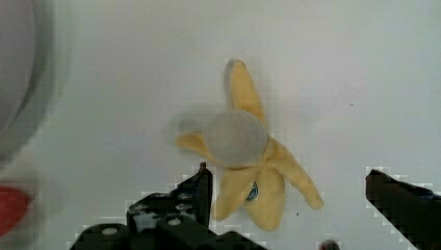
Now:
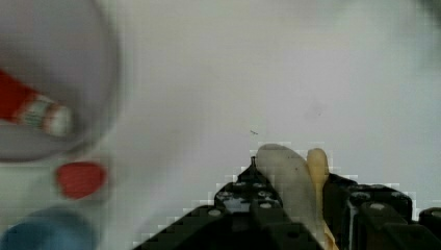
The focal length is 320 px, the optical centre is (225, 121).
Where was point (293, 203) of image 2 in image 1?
moved
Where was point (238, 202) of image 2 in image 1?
on the gripper
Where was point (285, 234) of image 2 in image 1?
on the gripper
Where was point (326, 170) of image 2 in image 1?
on the gripper
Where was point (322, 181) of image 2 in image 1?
on the gripper
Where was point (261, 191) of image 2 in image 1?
on the gripper
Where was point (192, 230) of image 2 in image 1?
on the gripper
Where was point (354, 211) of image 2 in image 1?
on the gripper
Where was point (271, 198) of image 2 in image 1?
on the gripper
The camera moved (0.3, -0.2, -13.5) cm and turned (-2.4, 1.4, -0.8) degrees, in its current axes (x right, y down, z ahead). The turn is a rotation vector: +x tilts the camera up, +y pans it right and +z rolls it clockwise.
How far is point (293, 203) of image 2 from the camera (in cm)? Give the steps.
In image 1: it moved, so can't triangulate
Estimated depth ≈ 15.1 cm
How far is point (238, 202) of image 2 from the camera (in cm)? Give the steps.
In image 1: it moves with the camera, so can't triangulate
Estimated depth ≈ 11.9 cm
